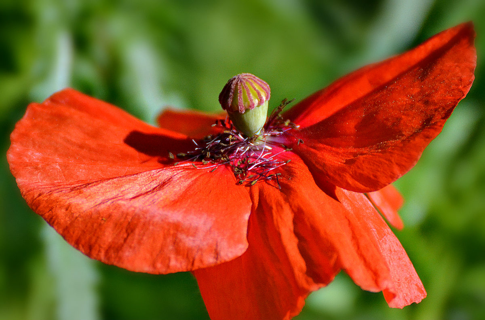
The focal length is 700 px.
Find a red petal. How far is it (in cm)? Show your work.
Position in the image: (123, 188)
Opposite edges: (15, 130), (244, 250)
Size in the image = √((244 - 15)² + (250 - 130)²) = 259 px
True size ≈ 4.3 cm
Depth = focal length · true size / size in the image = 700 · 4.3 / 259 = 11.6 cm
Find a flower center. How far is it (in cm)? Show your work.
Position in the image: (243, 149)
Opposite edges: (174, 163), (298, 126)
Size in the image = √((298 - 174)² + (163 - 126)²) = 129 px
True size ≈ 2.5 cm
Depth = focal length · true size / size in the image = 700 · 2.5 / 129 = 13.6 cm
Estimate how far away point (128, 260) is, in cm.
10.4
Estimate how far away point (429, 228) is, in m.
0.17
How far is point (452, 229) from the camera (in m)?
0.17
